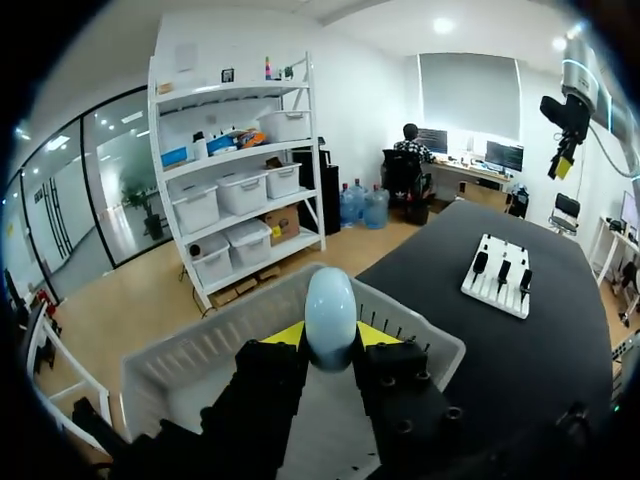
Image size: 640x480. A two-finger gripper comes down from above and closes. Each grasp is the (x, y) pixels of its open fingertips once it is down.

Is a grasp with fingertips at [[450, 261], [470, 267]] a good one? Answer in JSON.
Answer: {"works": false, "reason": "misses"}

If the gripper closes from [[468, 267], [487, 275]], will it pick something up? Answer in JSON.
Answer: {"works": true}

